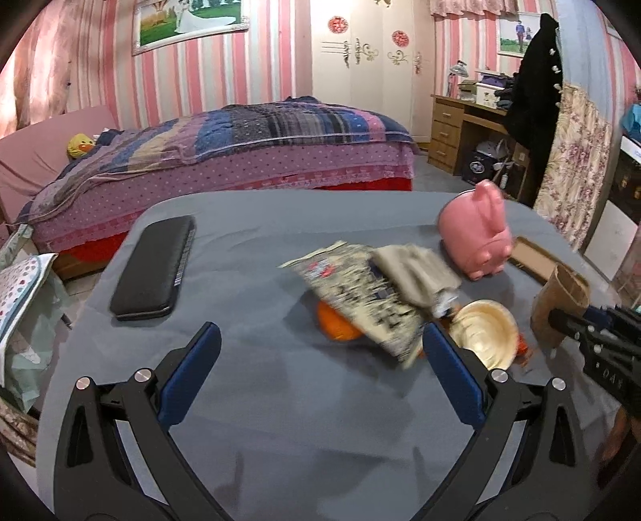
how much farther point (278, 114) is than point (275, 285) - 31 inches
nearer to lens (the black case at (156, 269) / the packet at (360, 296)) - the packet
point (261, 93) camera distance - 92 inches
real distance the black case at (156, 269) to point (442, 185) - 80 inches
point (442, 185) vs point (297, 254) farther - point (442, 185)
the packet at (360, 296)–point (275, 285) distance - 3 inches
